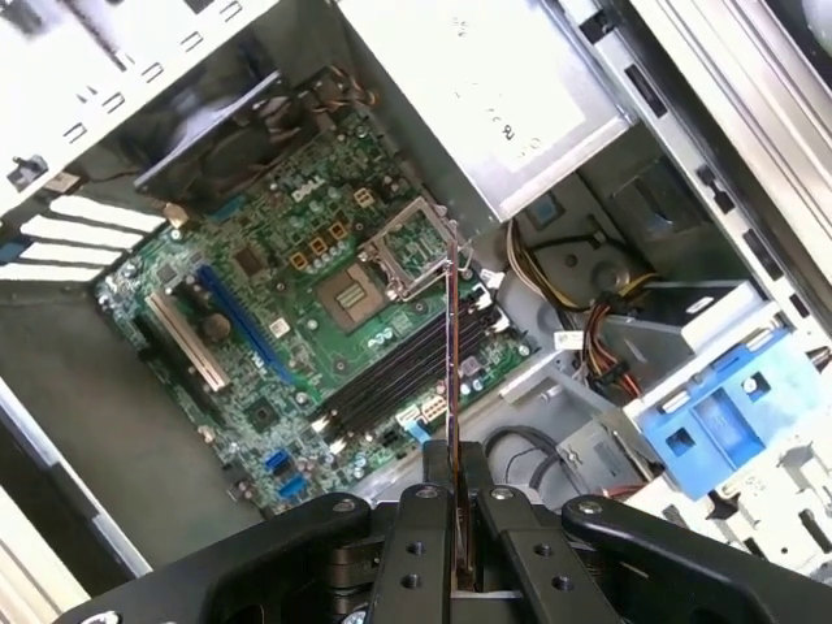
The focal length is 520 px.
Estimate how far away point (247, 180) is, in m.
0.327
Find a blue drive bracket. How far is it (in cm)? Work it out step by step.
Pixel: (752, 395)
Edges: (663, 463), (806, 357)
Span in pixels = sqrt((806 - 663)**2 + (463 - 357)**2) = 178 px
Actual span ~ 8.2 cm
Distance from the camera = focal length * actual span / span in pixels = 520 * 8.2 / 178 = 24.0 cm
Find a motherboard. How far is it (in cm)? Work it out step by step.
Pixel: (284, 312)
Edges: (184, 411), (450, 228)
Span in pixels = sqrt((450 - 184)**2 + (411 - 228)**2) = 323 px
Actual span ~ 24.6 cm
Distance from the camera = focal length * actual span / span in pixels = 520 * 24.6 / 323 = 39.6 cm
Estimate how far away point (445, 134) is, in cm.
24.1
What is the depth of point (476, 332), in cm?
38.4
